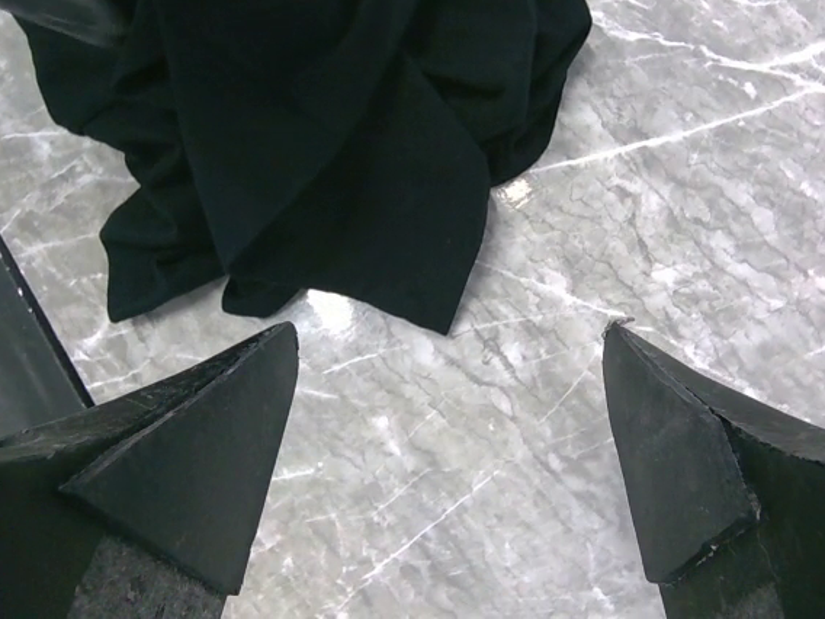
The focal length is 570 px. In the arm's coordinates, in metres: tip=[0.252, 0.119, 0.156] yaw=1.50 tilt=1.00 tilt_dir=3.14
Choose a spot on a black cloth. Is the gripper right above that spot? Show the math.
Black cloth: at (318, 95)
Going straight down, the gripper lands at: (491, 336)
Error right in the picture: about -0.062 m
Error up in the picture: about 0.096 m
Picture right, in the arm's axes = (cos(yaw), sin(yaw)) = (cos(1.50), sin(1.50)) = (0.071, 0.997)
Picture up, in the arm's axes = (-sin(yaw), cos(yaw)) = (-0.997, 0.071)
Move = error right * picture right + error up * picture up = -0.062 * (0.071, 0.997) + 0.096 * (-0.997, 0.071) = (-0.100, -0.055) m
Target = tip + move = (0.252, 0.119) + (-0.100, -0.055) = (0.152, 0.064) m
Length of the move = sqrt((-0.100)^2 + (-0.055)^2) = 0.114 m
Lined up (within 0.02 m)? 0.114 >= 0.02, so no
